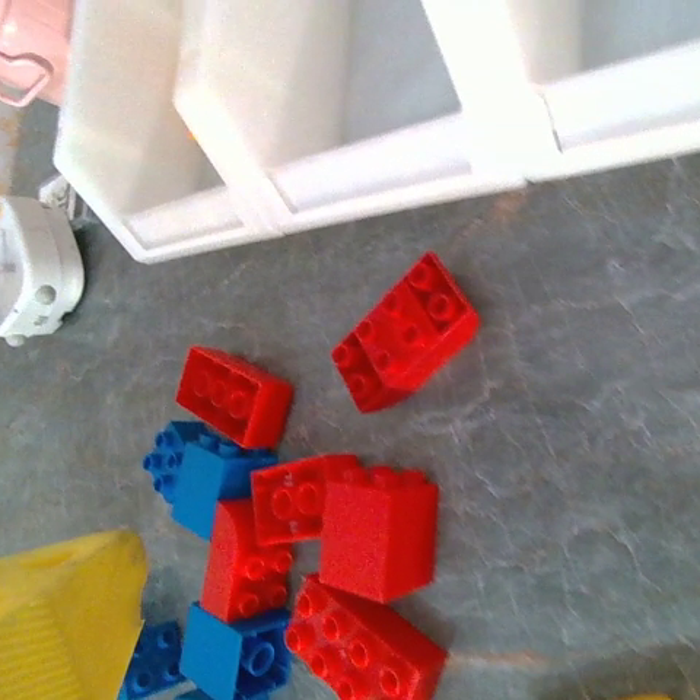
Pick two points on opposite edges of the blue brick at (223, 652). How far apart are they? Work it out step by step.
Physical span ≈ 4.7 cm
Edge pixels: (183, 650), (289, 657)
Apparent span = √((289 − 183)² + (657 − 650)²) = 106 px
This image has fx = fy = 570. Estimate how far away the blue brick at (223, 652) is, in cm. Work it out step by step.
Depth = focal length × physical span ÷ apparent span = 570 × 4.7 ÷ 106 = 25.3 cm
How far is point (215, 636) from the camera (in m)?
0.244
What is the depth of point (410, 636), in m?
0.217
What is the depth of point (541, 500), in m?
0.201
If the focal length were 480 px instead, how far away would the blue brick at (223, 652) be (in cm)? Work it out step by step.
Depth = focal length × physical span ÷ apparent span = 480 × 4.7 ÷ 106 = 21.3 cm
